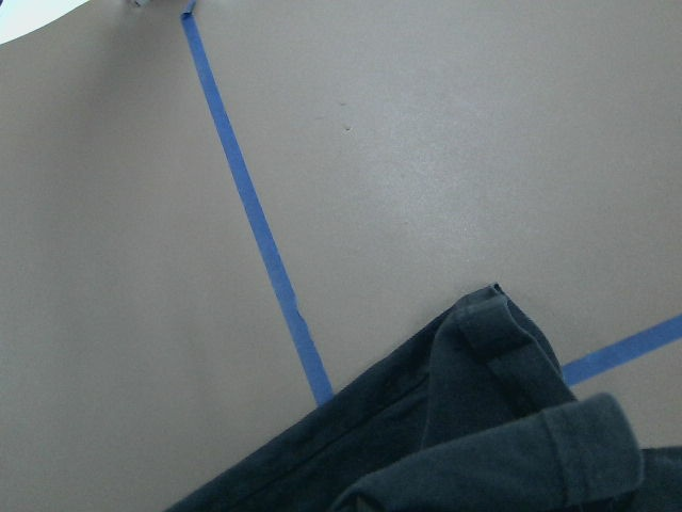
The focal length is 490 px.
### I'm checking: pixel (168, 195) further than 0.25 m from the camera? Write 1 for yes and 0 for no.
1

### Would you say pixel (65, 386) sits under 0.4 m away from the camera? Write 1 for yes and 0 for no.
1

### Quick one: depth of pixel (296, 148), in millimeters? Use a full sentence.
Along the camera's viewing axis, pixel (296, 148) is 316 mm out.

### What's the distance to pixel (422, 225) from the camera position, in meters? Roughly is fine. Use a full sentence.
In camera coordinates, pixel (422, 225) has a depth of 0.28 m.

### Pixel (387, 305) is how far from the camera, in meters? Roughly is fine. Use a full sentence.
In this image, the depth of pixel (387, 305) is roughly 0.26 m.

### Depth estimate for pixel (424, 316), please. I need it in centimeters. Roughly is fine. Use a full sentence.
Pixel (424, 316) is at a depth of 26 cm.

